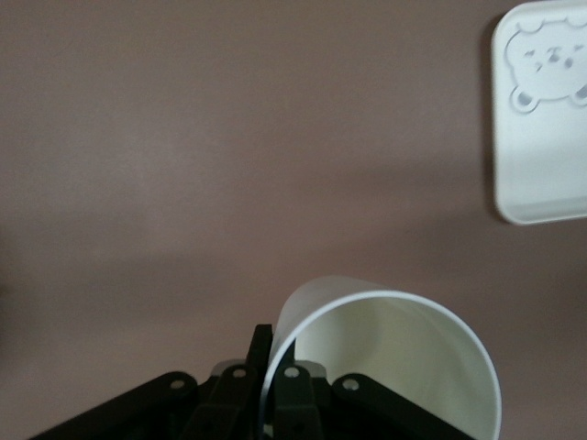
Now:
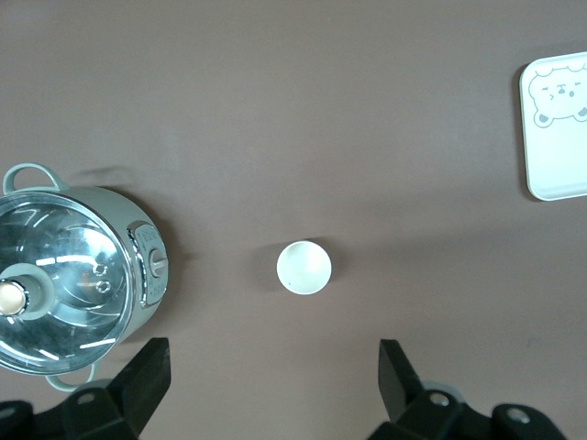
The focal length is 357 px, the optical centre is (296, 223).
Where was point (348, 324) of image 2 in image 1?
hidden
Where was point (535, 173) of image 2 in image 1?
[507, 184]
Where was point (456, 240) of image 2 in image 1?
[387, 277]
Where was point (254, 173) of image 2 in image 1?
[79, 169]
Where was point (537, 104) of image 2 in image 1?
[516, 77]
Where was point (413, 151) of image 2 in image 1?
[325, 143]
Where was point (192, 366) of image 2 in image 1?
out of view
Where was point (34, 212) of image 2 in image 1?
out of view
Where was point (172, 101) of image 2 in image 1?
out of view
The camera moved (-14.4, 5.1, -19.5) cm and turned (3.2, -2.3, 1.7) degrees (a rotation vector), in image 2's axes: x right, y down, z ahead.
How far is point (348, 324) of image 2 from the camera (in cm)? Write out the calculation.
In image 1: hidden, so can't triangulate
Depth: about 59.9 cm
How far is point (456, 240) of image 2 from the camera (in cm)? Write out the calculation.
In image 1: (387, 277)
Lens distortion: small
Without the rotation = (387, 277) rotated by (-3.2, 2.3, -1.7) degrees = (405, 295)
Shift in y = 295 - 240 = 55 px
Pixels from centre = 295 - 223 = 72 px
Depth = (focal length * move down - pixels from centre * move ahead) / shift = (357 * 5.1 - 72 * (-19.5)) / 55 = (1820.7 - (-1404)) / 55 = 3224.7 / 55 = 58.6 cm
